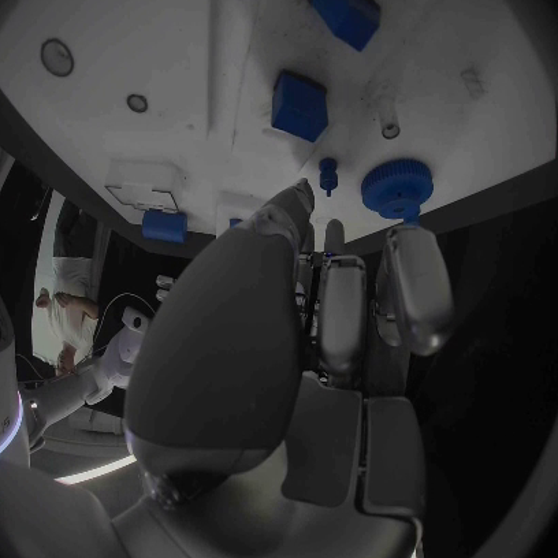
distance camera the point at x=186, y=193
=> That's 7.0 inches.
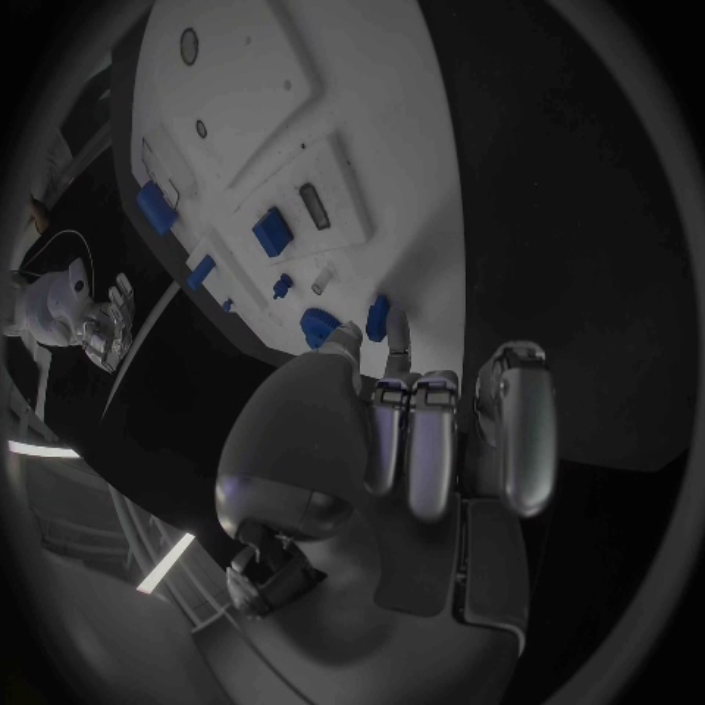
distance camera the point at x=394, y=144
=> That's 2.7 inches.
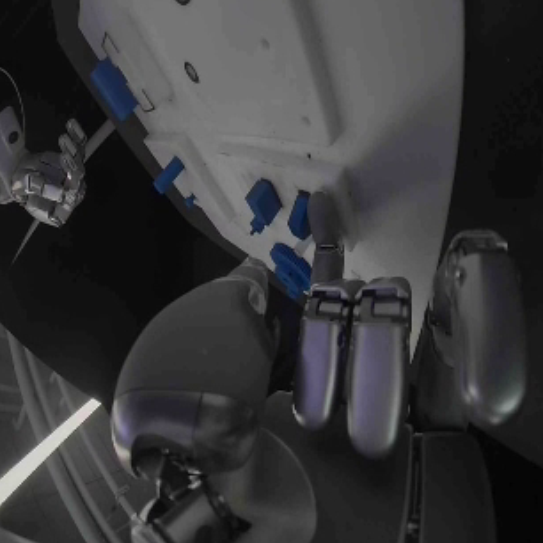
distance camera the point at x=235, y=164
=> That's 6.9 inches.
